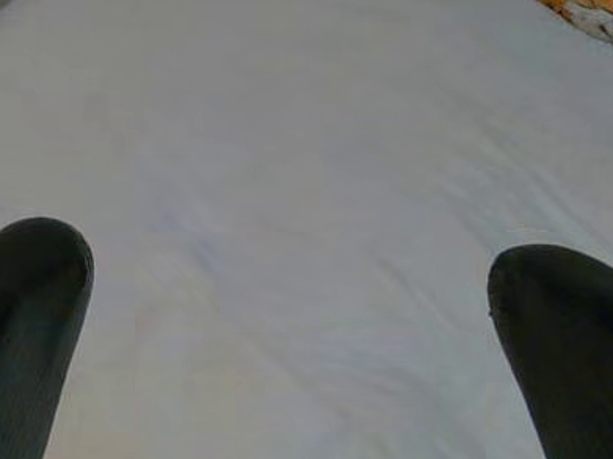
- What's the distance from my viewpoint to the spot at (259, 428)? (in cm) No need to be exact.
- Looks like 28 centimeters.
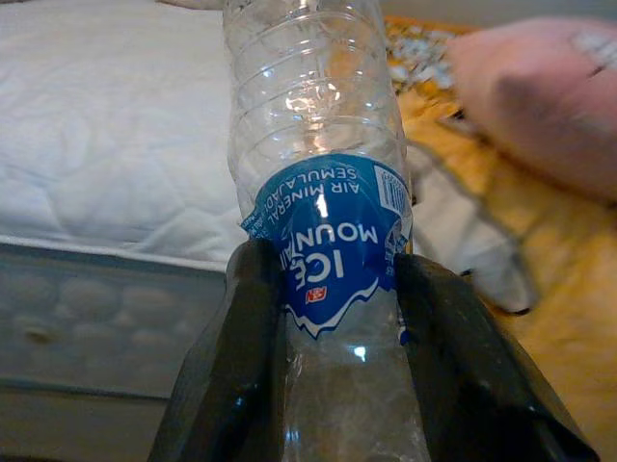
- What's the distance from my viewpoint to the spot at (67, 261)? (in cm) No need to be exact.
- Looks like 42 centimeters.
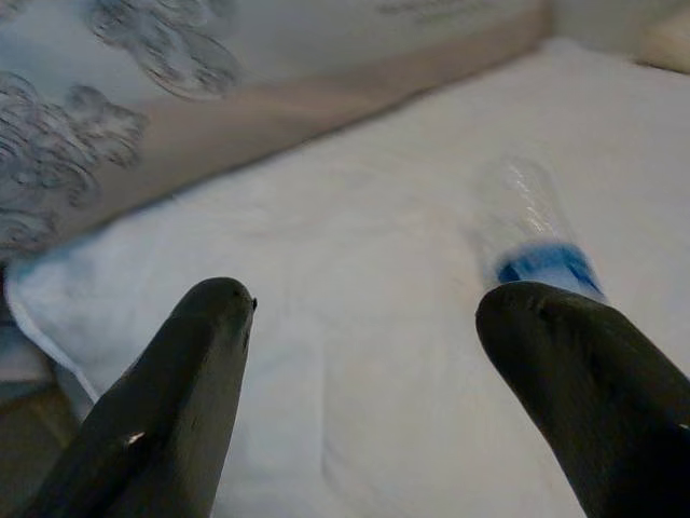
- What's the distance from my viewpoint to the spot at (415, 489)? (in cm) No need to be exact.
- Looks like 25 centimeters.
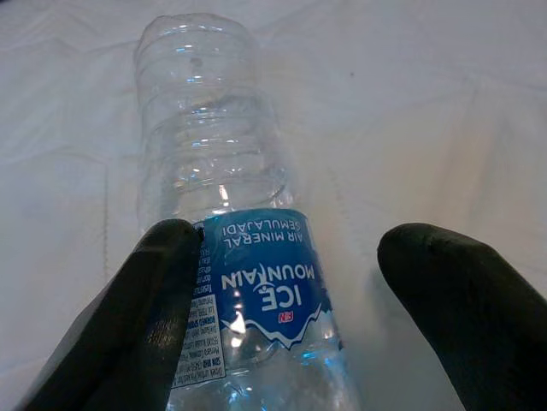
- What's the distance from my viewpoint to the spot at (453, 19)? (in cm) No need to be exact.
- Looks like 21 centimeters.
